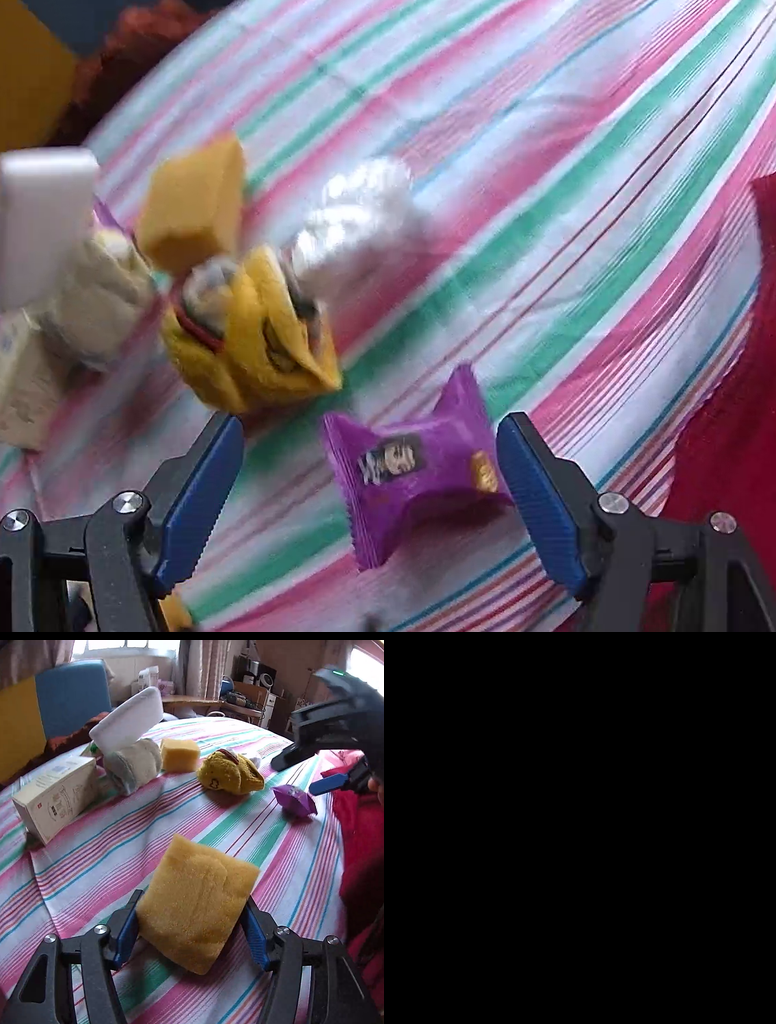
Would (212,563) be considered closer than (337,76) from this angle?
Yes

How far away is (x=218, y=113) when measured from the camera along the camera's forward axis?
26.1 centimetres

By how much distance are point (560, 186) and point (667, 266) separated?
0.192 ft

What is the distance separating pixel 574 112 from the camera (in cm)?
17.9

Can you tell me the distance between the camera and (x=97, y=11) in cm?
50.3

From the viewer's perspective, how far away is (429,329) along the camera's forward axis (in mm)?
170

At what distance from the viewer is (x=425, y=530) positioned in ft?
0.476

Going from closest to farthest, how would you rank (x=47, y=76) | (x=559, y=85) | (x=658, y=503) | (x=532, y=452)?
(x=532, y=452), (x=658, y=503), (x=559, y=85), (x=47, y=76)

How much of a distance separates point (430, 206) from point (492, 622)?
17.8cm

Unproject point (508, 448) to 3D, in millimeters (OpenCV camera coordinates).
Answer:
(32, 35, 105)

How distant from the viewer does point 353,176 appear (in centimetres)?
17.1

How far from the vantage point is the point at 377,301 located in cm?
18.1

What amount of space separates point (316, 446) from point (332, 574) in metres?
0.057

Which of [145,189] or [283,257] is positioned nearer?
[283,257]

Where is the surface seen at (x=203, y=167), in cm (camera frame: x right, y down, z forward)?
(-9.8, -7.9, 19.9)

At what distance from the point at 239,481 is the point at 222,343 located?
0.235ft

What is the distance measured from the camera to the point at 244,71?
0.269 metres

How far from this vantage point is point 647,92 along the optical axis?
0.555 feet

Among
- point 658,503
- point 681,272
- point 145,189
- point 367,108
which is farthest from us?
point 145,189

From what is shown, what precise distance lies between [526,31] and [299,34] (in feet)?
0.554

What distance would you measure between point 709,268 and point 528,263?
8.3 centimetres

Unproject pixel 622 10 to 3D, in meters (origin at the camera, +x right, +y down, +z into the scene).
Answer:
(0.158, -0.197, 0.188)

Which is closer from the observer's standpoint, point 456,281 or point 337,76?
point 456,281
